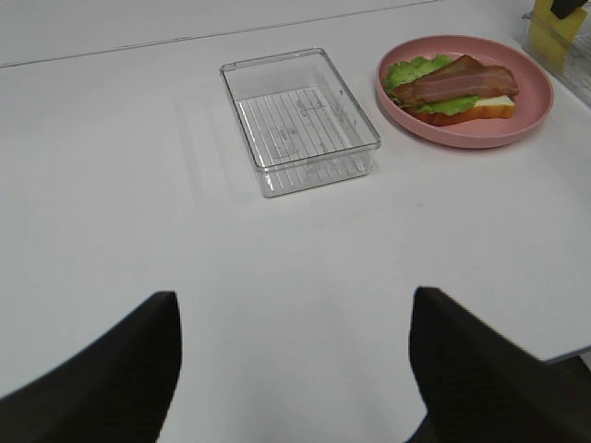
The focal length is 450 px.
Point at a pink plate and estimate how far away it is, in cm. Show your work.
Position in the image: (491, 133)
Endpoints: (376, 83), (553, 100)
Span in the image = sqrt((553 - 376)^2 + (100 - 83)^2) = 178 px
Real span ≈ 20.3 cm
Depth = focal length * real span / span in the image = 450 * 20.3 / 178 = 51.3 cm
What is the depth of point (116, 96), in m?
0.593
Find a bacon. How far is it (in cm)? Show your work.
Position in the image: (464, 77)
Endpoints: (409, 83), (511, 73)
Span in the image = sqrt((511 - 409)^2 + (83 - 73)^2) = 102 px
Real span ≈ 12.7 cm
Depth = focal length * real span / span in the image = 450 * 12.7 / 102 = 56.0 cm
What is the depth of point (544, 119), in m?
0.511
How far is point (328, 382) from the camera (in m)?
0.353
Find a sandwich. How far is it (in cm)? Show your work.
Position in the image: (444, 91)
Endpoints: (384, 89), (518, 89)
Span in the image = 518 - 384 = 134 px
Real span ≈ 15.9 cm
Depth = focal length * real span / span in the image = 450 * 15.9 / 134 = 53.4 cm
